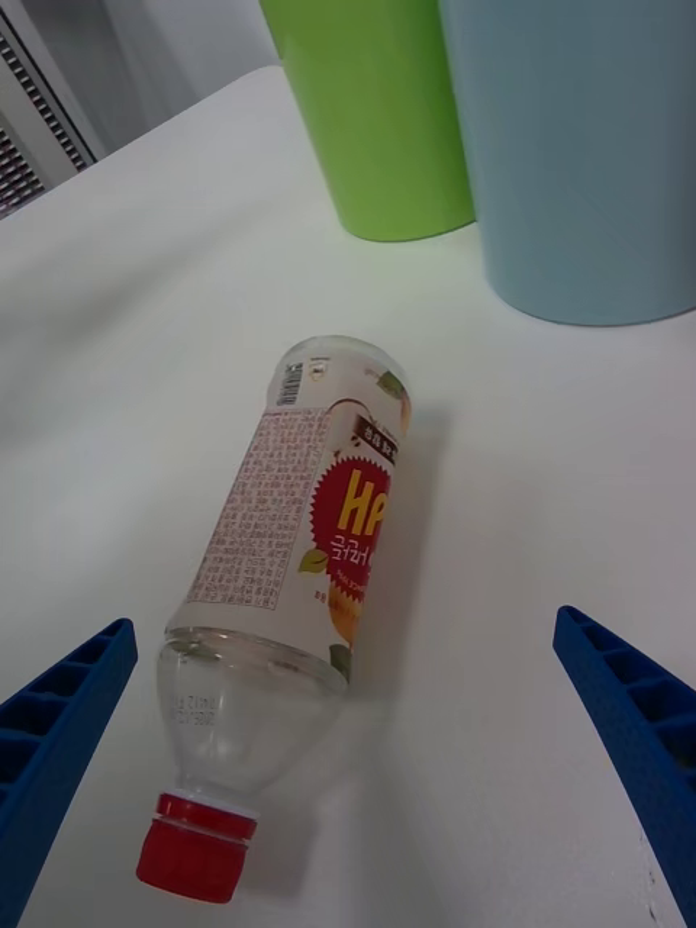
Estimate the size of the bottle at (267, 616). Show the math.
Physical size ≈ 20.8 cm
Opposite edges: (191, 897), (343, 337)
Size in pixels = √((343 − 191)² + (897 − 337)²) = 580 px
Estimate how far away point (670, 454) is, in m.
0.242
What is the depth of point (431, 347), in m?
0.332
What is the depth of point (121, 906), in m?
0.204
